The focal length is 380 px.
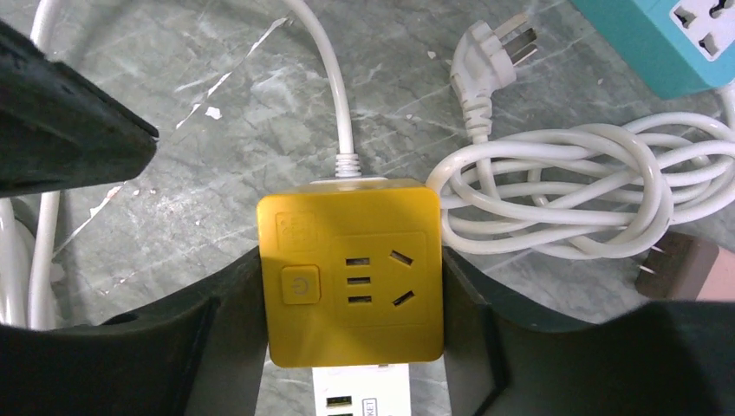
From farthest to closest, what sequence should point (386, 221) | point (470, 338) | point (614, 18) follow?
point (614, 18), point (386, 221), point (470, 338)

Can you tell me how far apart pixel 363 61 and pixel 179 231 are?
0.14 metres

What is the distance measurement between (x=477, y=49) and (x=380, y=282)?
126 mm

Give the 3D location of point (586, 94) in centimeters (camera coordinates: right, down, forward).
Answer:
(12.0, -6.4, 21.2)

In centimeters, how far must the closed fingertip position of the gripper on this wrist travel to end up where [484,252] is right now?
7.4

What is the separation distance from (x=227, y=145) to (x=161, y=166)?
3.7cm

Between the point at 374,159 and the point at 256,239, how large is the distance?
0.259 feet

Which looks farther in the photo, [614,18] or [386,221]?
[614,18]

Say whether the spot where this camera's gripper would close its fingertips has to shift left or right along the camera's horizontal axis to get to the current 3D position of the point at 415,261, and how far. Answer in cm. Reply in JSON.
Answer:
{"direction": "right", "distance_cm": 1.9}

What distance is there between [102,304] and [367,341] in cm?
17.2

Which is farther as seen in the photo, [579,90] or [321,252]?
[579,90]

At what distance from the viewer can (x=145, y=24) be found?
195mm

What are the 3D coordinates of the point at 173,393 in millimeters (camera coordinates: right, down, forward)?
(-39, 36, 72)

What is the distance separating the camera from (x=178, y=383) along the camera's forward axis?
2.91 inches

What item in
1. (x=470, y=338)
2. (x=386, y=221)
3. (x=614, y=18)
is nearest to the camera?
(x=470, y=338)

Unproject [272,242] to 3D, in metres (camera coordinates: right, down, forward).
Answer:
(-0.032, 0.011, 0.119)

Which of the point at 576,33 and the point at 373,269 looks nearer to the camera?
the point at 373,269

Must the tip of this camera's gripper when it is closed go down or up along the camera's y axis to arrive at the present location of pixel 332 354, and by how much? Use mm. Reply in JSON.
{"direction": "down", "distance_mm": 30}

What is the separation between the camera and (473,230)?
193 millimetres

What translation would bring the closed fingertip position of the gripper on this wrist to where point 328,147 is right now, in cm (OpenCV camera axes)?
(-1.9, -5.1, 5.7)

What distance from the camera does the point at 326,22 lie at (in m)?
0.20

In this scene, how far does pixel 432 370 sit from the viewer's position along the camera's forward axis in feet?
0.73

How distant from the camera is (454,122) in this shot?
0.686 ft

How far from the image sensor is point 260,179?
8.11 inches

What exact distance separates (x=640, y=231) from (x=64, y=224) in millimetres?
298

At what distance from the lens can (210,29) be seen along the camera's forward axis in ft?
0.65

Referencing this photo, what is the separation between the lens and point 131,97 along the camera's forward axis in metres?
0.20
